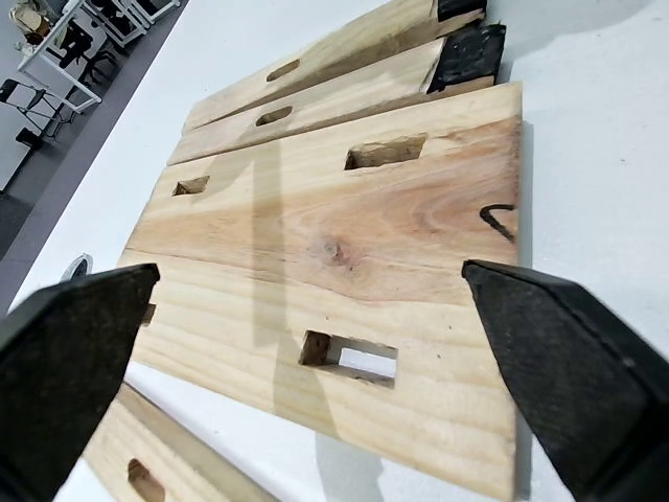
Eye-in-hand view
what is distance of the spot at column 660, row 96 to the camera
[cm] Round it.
About 13cm.
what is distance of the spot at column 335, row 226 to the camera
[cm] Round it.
About 15cm.
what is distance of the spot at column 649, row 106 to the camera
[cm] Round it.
About 13cm.
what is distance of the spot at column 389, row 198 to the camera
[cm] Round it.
About 14cm.
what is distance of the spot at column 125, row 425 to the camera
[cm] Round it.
About 18cm.
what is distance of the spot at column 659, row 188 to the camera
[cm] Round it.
About 11cm.
